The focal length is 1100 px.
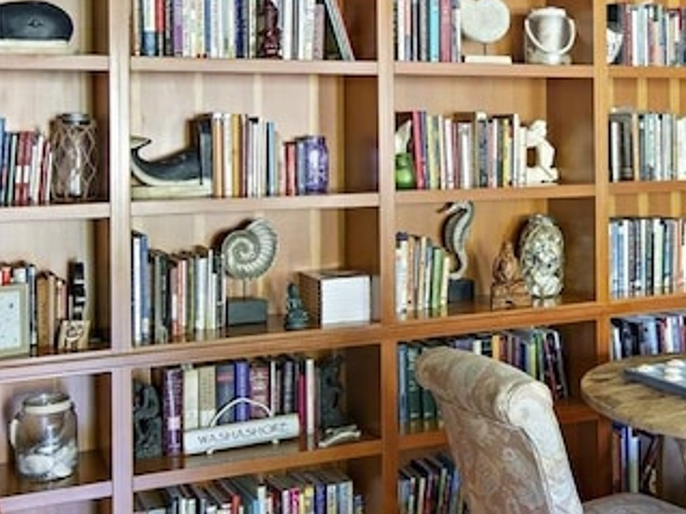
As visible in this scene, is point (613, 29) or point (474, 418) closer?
point (474, 418)

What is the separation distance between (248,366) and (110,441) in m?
0.41

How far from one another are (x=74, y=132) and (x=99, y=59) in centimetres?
20

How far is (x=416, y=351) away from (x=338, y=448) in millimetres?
385

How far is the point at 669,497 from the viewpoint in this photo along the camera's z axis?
263cm

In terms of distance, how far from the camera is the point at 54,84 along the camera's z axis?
9.36ft

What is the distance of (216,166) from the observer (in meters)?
2.85

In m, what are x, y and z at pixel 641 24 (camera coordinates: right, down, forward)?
(0.91, -0.71, 3.29)

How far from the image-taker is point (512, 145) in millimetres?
3140

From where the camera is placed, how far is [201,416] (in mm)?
2858

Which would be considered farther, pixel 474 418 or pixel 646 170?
pixel 646 170

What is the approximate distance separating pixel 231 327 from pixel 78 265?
404 millimetres

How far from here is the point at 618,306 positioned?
3132 mm

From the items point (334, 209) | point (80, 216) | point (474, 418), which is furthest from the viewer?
point (334, 209)

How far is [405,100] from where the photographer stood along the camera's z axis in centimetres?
321

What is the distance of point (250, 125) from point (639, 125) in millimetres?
1198

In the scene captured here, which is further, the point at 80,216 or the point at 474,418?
the point at 80,216

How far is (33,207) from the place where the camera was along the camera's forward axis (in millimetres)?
2583

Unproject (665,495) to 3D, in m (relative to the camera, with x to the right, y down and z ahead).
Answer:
(0.80, 0.59, 2.64)

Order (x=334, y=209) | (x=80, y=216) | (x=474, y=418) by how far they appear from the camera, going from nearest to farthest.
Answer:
(x=474, y=418)
(x=80, y=216)
(x=334, y=209)

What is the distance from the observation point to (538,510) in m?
2.02

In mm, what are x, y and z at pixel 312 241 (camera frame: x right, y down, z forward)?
(-82, -42, 3116)

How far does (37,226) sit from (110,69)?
48cm
